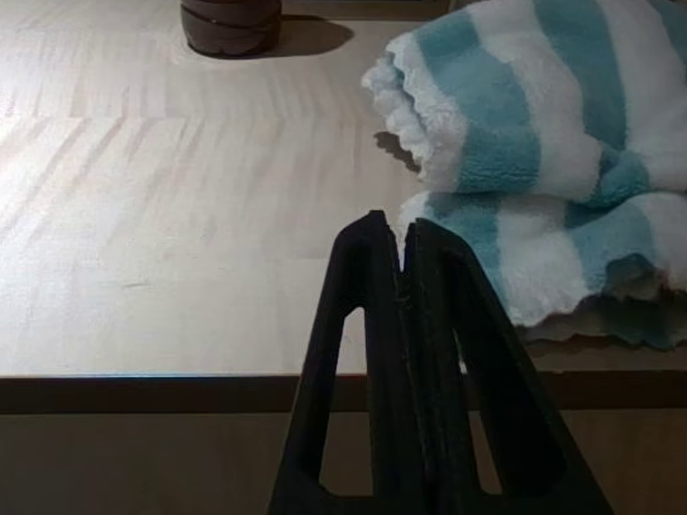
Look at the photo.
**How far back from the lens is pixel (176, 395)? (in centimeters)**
29.4 cm

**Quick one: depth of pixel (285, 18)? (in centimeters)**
57.0 cm

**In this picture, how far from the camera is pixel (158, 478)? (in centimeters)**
31.9 cm

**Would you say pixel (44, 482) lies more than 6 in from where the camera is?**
yes

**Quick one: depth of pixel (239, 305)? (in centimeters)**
32.4 cm

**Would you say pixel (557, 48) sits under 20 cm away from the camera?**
no

